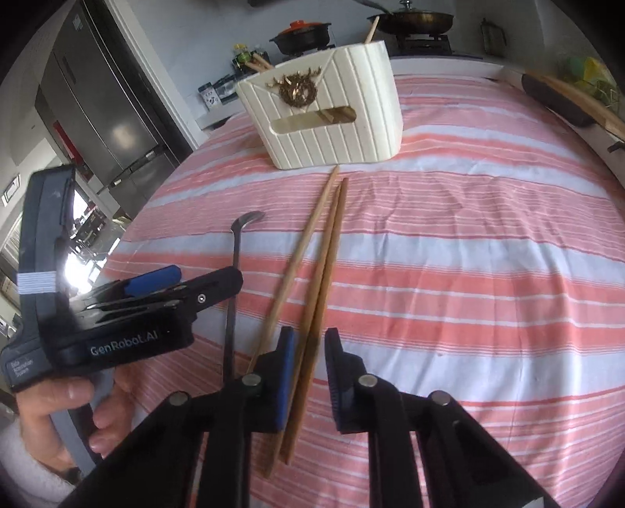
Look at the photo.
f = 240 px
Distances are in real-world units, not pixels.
The distance of point [321, 215] from point [325, 187] is about 1.4 in.
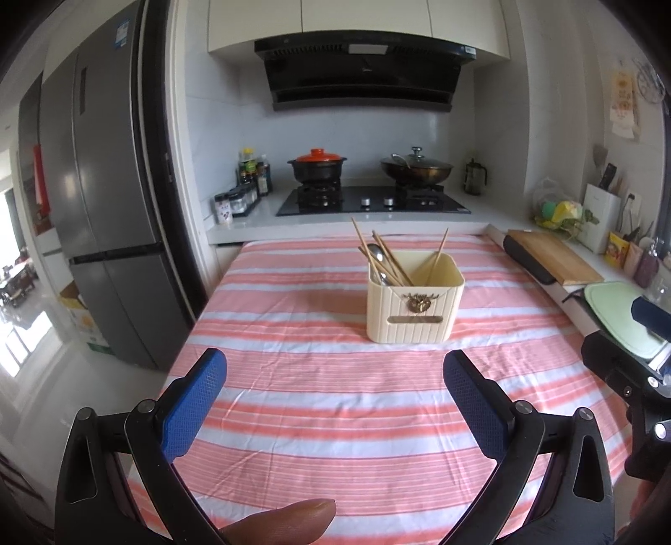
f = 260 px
The distance of point [400, 116] from point [268, 278] is about 42.4 in.
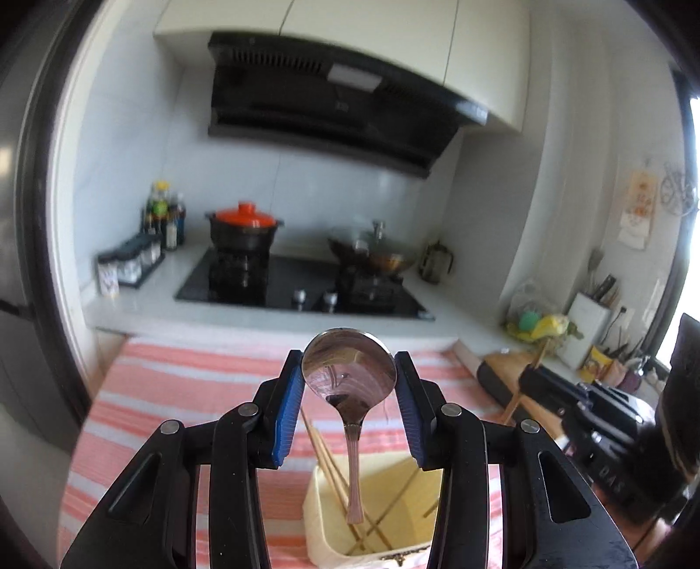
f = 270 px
The distance of point [357, 322] from point [224, 327] is about 13.1 in.
